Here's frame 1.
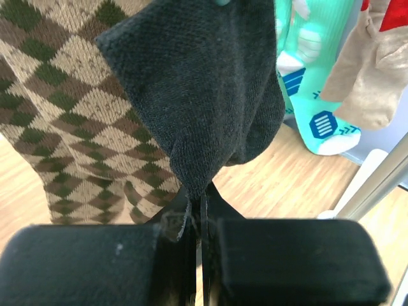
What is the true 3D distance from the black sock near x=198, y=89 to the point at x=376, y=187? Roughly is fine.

around 24 centimeters

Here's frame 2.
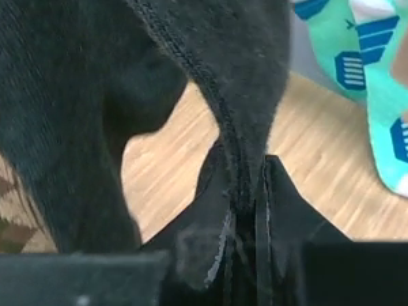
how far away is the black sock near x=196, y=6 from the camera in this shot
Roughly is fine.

around 10 centimeters

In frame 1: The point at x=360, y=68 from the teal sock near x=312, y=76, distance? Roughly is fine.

around 11 centimeters

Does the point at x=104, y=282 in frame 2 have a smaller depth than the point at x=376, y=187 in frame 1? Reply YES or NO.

YES

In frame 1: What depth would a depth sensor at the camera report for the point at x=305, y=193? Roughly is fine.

around 42 centimeters

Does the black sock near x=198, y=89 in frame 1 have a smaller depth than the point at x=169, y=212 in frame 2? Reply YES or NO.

YES

